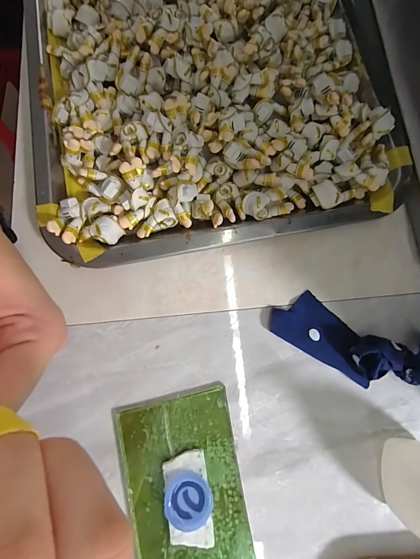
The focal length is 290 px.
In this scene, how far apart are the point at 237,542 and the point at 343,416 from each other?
94 mm

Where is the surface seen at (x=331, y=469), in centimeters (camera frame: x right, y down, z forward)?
(7.4, 11.5, 19.9)

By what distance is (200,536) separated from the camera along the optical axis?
0.184 metres

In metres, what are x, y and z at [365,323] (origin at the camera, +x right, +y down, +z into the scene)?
(0.106, 0.028, 0.209)

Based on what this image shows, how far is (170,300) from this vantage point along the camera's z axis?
20.6cm

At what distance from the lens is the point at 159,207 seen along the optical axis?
194mm

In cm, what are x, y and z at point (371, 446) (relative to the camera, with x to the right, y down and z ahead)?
(10.1, 10.2, 20.1)

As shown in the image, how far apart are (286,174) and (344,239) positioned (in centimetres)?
6.6

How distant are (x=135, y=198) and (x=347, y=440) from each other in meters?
0.203

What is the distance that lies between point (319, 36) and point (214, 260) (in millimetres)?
196

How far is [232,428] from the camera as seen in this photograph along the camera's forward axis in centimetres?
19.9

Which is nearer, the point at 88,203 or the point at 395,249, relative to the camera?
the point at 88,203

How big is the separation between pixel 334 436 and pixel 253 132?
206mm

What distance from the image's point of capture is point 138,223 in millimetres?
194

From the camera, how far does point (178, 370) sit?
20.0 centimetres

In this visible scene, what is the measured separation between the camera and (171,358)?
0.201 metres

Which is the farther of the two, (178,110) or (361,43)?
(361,43)

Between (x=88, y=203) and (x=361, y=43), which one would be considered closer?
(x=88, y=203)

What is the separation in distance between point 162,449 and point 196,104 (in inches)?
8.94

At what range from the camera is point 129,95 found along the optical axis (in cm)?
19.4

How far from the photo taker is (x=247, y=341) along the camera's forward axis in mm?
206
